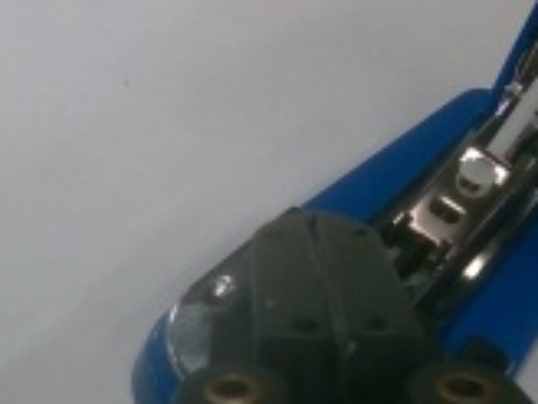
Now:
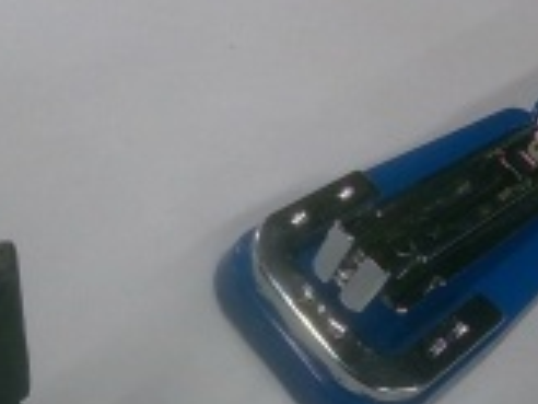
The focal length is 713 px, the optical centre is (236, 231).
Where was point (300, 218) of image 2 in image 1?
[224, 286]
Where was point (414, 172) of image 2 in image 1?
[365, 194]
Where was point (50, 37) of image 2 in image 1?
out of view
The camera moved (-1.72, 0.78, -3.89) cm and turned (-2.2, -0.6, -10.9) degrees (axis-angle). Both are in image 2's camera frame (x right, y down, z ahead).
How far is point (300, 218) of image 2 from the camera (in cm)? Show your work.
Match in image 1: (224, 286)
Lens distortion: small
Corrected for the turn = (224, 286) rotated by (2.2, 0.6, 10.9) degrees = (224, 256)
Parallax in x = 224 − 300 = -76 px
Pixels from centre = 224 − 236 = -12 px
Depth = (focal length × move right − pixels from centre × move ahead) ÷ parallax = (713 × (-1.72) − (-12) × (-3.89)) ÷ (-76) = (-1226.36 − 46.68) ÷ (-76) = -1273.04 ÷ (-76) = 16.8 cm
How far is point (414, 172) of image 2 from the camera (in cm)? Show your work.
Match in image 1: (365, 194)
Lens distortion: small
Corrected for the turn = (365, 194) rotated by (2.2, 0.6, 10.9) degrees = (380, 192)
Parallax in x = 380 − 414 = -34 px
Pixels from centre = 380 − 236 = 144 px
Depth = (focal length × move right − pixels from centre × move ahead) ÷ parallax = (713 × (-1.72) − 144 × (-3.89)) ÷ (-34) = (-1226.36 − (-560.16)) ÷ (-34) = -666.2 ÷ (-34) = 19.6 cm
